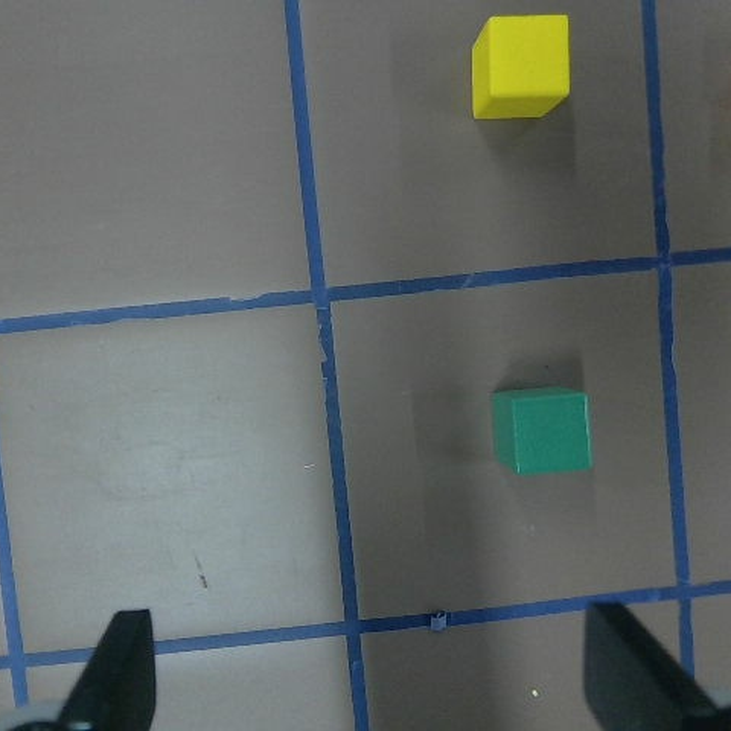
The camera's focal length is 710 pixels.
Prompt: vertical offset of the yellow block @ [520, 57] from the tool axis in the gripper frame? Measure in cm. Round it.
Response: up: 22cm

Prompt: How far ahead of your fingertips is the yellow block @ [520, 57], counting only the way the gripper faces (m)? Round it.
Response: about 0.30m

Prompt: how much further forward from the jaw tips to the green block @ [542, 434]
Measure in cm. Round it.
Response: about 29cm

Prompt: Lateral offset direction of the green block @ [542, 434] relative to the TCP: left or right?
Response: right

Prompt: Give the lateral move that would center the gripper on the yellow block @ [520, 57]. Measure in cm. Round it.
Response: right: 11cm

